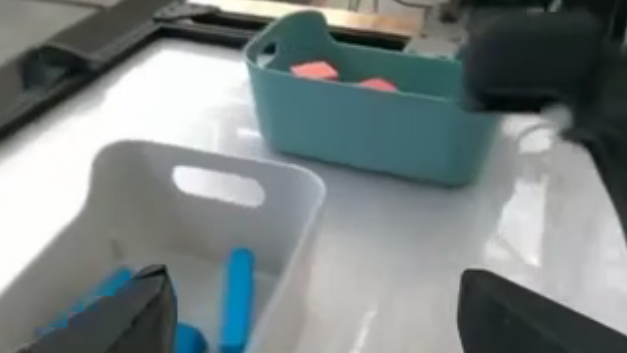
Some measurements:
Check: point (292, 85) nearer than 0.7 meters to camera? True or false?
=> true
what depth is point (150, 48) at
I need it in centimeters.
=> 74.4 centimeters
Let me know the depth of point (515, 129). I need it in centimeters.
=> 60.3 centimeters
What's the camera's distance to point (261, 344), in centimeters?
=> 27.8 centimeters
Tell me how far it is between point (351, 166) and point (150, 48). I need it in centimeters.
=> 33.8 centimeters
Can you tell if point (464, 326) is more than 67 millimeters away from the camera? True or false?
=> true
